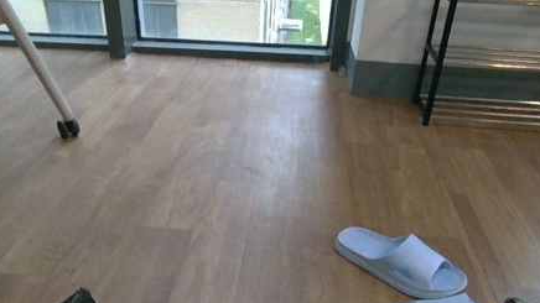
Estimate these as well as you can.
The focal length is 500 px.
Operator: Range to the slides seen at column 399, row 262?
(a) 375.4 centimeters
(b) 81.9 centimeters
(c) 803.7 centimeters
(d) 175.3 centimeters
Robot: b
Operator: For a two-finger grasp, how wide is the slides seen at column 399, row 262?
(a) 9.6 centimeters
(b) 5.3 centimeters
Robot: a
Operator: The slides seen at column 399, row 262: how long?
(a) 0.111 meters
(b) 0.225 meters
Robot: b
